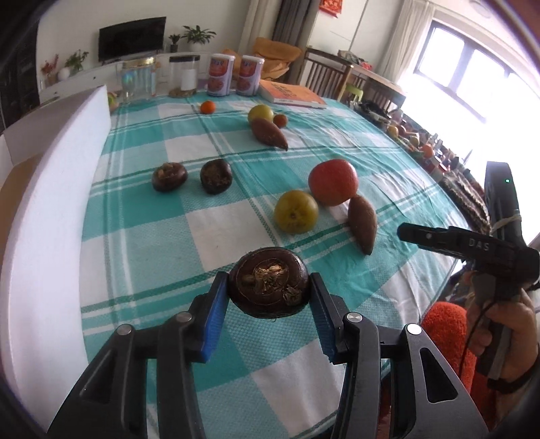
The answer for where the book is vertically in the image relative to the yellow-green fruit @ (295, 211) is up.
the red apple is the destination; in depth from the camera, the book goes closer
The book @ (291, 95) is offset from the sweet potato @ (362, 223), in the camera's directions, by 0.05 m left, 0.38 m up and 0.29 m forward.
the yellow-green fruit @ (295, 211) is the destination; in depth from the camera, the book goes closer
